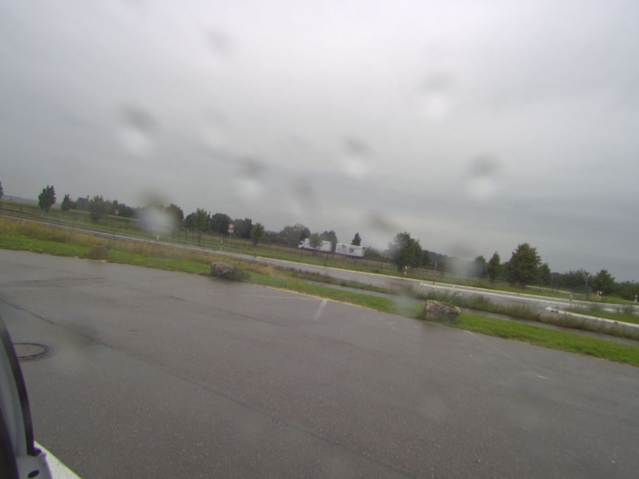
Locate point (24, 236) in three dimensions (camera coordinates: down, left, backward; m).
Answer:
(-0.10, 11.32, -15.08)

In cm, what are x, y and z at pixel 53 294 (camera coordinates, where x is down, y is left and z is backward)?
(99, 497, -733)

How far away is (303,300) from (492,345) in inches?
183

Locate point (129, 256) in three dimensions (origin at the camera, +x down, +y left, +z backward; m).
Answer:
(0.61, 7.08, -14.66)

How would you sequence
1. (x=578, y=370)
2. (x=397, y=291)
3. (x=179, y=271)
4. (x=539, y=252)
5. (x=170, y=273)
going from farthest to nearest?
(x=539, y=252) → (x=397, y=291) → (x=179, y=271) → (x=170, y=273) → (x=578, y=370)

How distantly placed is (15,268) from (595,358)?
13.0 m

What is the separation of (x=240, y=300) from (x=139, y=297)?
2.16 metres

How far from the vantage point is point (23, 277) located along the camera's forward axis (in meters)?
8.68

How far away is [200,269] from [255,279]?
6.68ft

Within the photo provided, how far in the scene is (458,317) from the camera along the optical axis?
9.69 metres

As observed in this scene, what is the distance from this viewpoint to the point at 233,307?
8.16 meters

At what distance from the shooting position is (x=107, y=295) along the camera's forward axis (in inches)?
305

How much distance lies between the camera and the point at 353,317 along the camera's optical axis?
8795 millimetres

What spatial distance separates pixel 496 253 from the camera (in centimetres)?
6291

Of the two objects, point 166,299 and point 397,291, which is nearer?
point 166,299

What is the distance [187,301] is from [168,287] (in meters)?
1.95

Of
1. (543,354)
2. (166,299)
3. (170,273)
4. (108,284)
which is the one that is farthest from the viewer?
(170,273)

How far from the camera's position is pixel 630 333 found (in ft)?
60.6

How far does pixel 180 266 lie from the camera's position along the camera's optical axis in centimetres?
1389

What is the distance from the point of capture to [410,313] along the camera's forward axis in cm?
1024

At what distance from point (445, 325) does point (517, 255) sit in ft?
150

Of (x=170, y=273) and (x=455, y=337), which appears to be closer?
(x=455, y=337)
